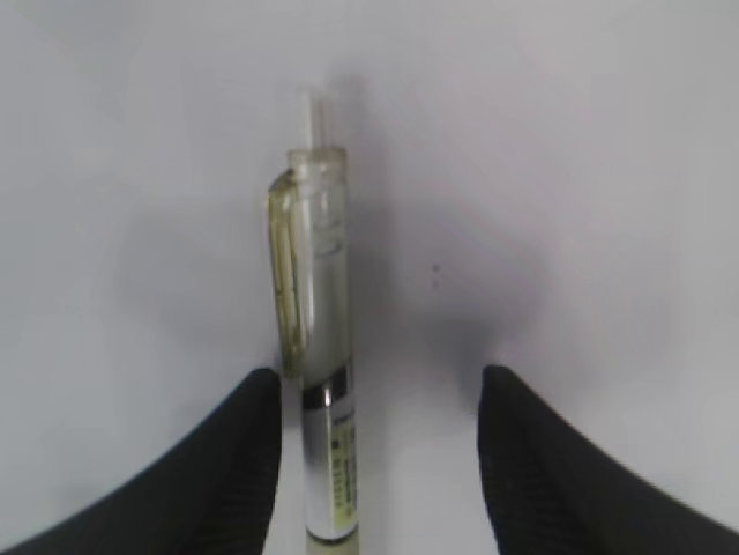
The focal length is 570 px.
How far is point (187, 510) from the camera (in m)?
0.070
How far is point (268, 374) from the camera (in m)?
0.114
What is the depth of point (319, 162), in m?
0.103
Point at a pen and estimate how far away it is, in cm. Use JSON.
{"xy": [314, 348], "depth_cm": 11.1}
